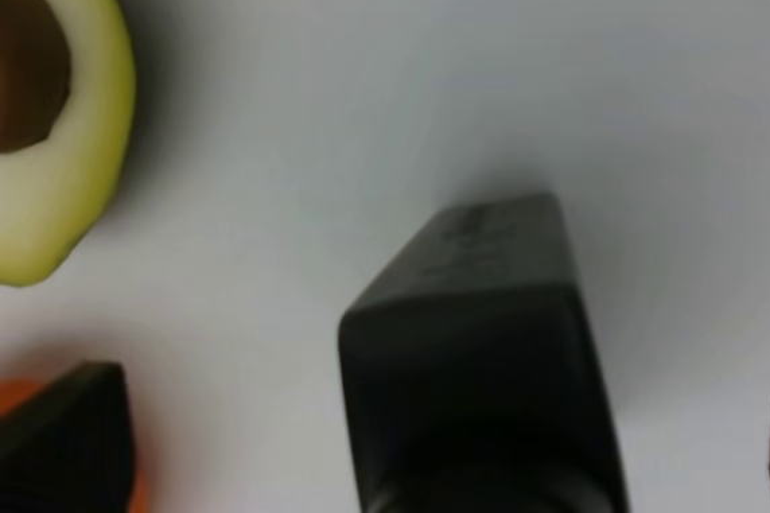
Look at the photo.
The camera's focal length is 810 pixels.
What's the planar correction from the current tool axis to the green bottle at x=473, y=352 in cm?
Right by 0.1 cm; up by 1.7 cm

